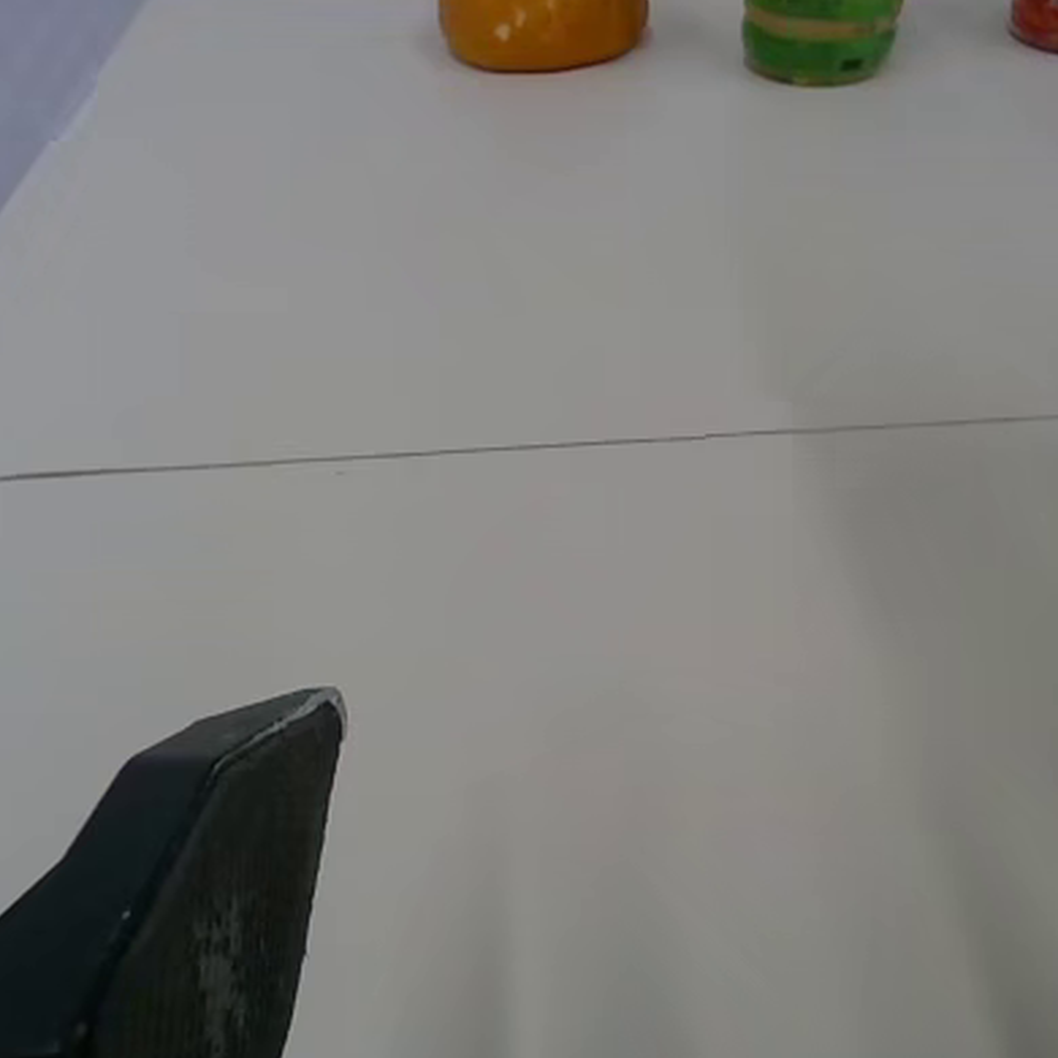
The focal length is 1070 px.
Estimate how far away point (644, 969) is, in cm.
16.6
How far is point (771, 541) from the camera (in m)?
0.237
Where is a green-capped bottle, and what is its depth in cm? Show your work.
Pixel: (820, 23)
Edge pixels: (744, 25), (896, 25)
Apparent size = 896 - 744 = 152 px
Real size ≈ 6.0 cm
Distance = focal length * real size / apparent size = 1070 * 6.0 / 152 = 42.2 cm
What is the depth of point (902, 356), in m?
0.288
